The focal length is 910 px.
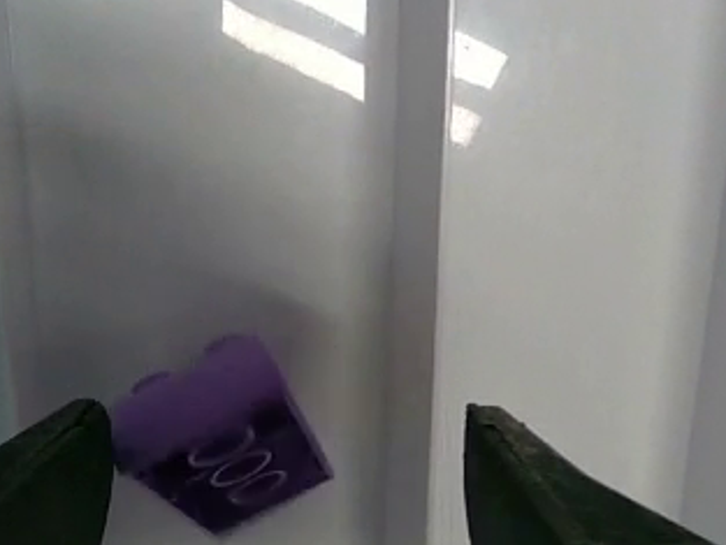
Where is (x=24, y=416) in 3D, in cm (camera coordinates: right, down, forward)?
(-7.3, 3.1, 19.1)

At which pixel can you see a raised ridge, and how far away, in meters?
(420,107), 0.195 meters

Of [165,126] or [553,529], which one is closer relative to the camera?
[553,529]

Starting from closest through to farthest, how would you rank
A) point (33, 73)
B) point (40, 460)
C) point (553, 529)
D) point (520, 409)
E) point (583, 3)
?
point (553, 529) → point (40, 460) → point (33, 73) → point (583, 3) → point (520, 409)

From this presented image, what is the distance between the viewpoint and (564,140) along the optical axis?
205 mm

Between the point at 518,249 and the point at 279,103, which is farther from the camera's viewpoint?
the point at 518,249

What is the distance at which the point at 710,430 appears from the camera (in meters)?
0.224

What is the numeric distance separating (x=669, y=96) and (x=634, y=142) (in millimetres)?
12

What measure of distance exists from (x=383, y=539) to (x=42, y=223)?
0.110 metres

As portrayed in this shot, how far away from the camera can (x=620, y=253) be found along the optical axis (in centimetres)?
21.5

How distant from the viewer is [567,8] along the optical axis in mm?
198

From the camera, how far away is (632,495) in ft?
0.766

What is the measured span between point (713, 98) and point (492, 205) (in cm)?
5.5

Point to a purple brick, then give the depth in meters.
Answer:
(219,455), 0.168 meters

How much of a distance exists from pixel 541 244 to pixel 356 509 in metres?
0.076

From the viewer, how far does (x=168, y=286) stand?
0.193m

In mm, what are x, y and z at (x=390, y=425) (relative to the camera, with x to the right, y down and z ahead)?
(6, 36, 211)

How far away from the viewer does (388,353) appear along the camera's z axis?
208mm

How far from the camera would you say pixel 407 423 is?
0.683 ft
